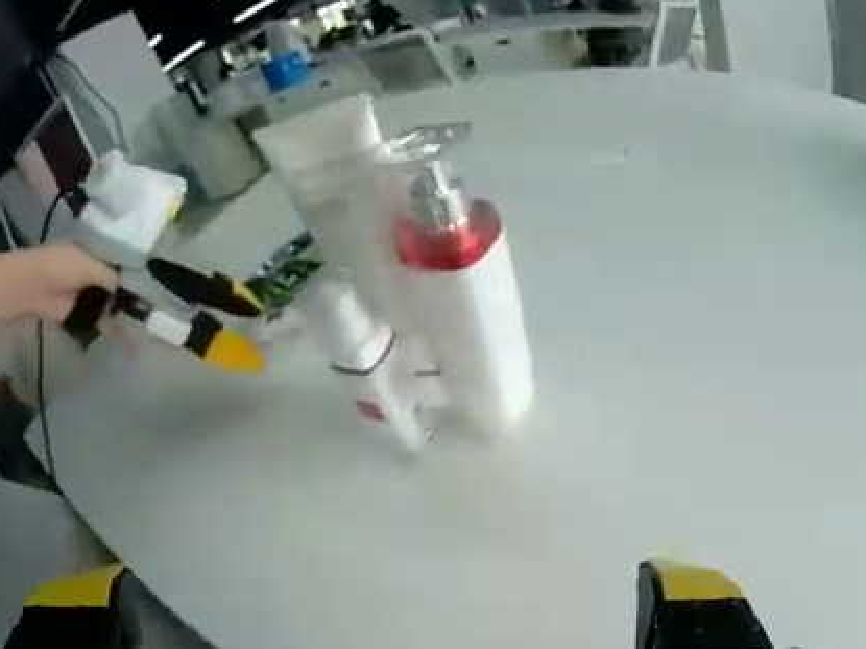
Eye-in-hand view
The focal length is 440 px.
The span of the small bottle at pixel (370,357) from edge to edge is 3.1 centimeters.
